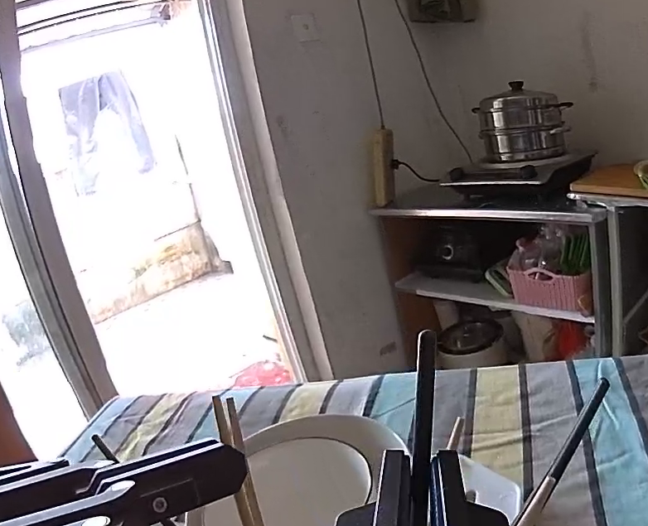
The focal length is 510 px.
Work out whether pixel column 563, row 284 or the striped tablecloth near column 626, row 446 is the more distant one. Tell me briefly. That's pixel column 563, row 284.
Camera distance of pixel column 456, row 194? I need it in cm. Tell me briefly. Looks like 145.0 cm.
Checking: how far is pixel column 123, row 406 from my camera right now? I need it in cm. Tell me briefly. Its depth is about 66.9 cm.
